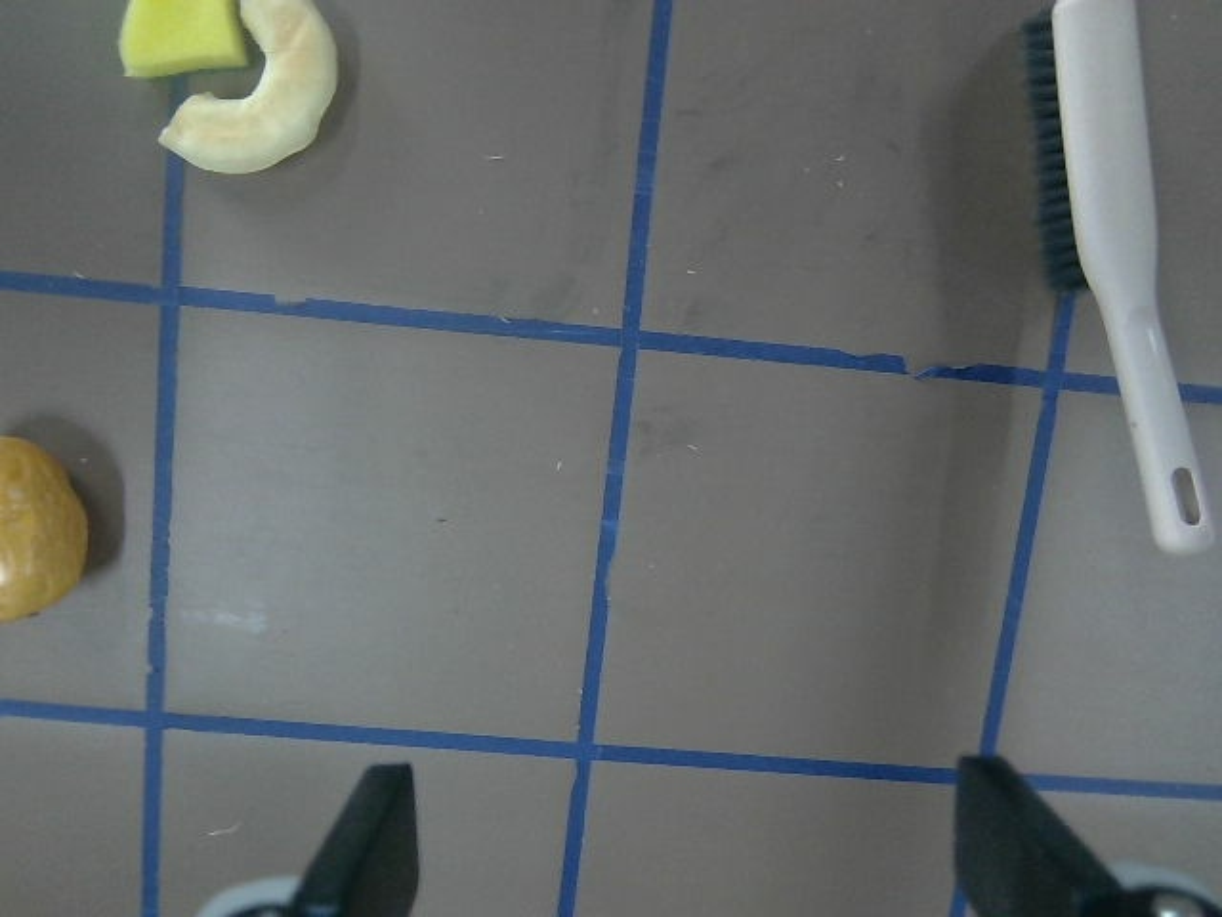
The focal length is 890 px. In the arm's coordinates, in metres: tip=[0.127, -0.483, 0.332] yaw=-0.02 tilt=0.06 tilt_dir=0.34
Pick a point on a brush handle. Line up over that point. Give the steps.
Brush handle: pixel (1173, 482)
Going straight down, the gripper lands at: (609, 514)
Offset right in the picture ≈ 0.269 m
Offset up in the picture ≈ 0.020 m
Picture right, in the arm's axes = (cos(yaw), sin(yaw)) = (cos(-0.02), sin(-0.02)) = (1.000, -0.020)
Picture up, in the arm's axes = (-sin(yaw), cos(yaw)) = (0.020, 1.000)
Move = offset right × picture right + offset up × picture up = 0.269 × (1.000, -0.020) + 0.020 × (0.020, 1.000) = (0.269, 0.015) m
Target = tip + move = (0.127, -0.483) + (0.269, 0.015) = (0.396, -0.468) m
Length of the move = √(0.269² + 0.015²) = 0.269 m
Lined up before moving (within 0.02 m)? 0.269 ≥ 0.02, so no
